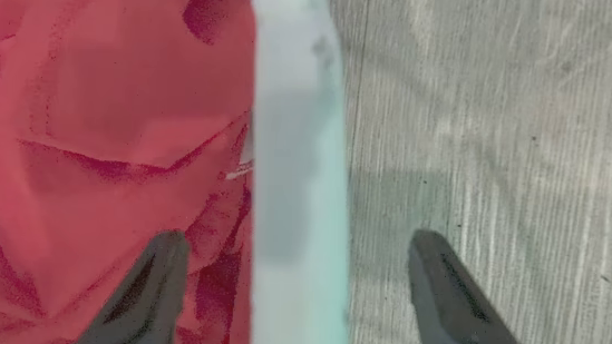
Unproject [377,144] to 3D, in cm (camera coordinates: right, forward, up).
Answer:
(2.9, 22.9, 1.2)

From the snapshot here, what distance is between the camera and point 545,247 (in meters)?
0.222

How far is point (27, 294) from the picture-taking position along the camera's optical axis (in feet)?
0.595

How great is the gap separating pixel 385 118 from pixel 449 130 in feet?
0.086

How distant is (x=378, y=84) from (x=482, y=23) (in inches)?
1.84

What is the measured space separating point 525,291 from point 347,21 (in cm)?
13.1

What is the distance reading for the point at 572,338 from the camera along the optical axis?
8.77 inches

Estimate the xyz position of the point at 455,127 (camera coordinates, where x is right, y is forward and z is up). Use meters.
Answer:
(0.060, 0.223, 0.018)

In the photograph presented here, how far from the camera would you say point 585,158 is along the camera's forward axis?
0.711ft

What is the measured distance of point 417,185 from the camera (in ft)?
0.747

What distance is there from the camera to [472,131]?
22.2 cm

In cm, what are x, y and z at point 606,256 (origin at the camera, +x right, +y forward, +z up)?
(11.8, 21.8, -3.3)

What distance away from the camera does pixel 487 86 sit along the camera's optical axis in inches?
8.66

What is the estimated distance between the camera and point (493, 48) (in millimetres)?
218

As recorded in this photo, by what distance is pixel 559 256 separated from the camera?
22.1cm
